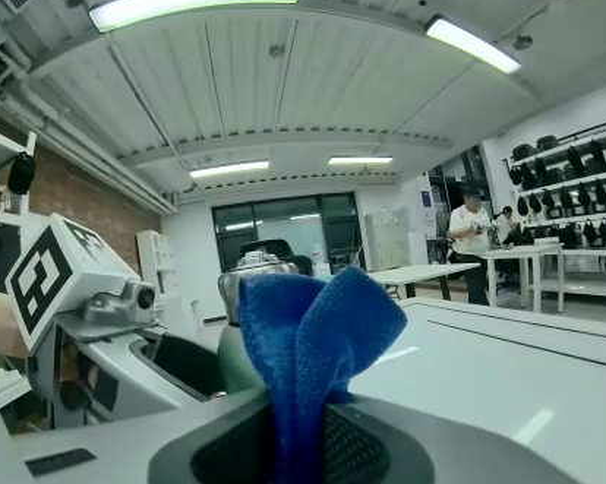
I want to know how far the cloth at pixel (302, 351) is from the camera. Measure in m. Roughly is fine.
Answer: 0.1m
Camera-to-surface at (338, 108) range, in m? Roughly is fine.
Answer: 2.8m
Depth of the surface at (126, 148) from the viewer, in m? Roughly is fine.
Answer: 2.5m
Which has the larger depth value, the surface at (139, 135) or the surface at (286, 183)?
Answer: The surface at (286, 183)
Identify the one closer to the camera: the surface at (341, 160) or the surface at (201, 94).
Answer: The surface at (201, 94)
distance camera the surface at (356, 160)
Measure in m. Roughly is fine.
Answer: 3.6m
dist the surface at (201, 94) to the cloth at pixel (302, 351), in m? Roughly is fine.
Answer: 2.8m
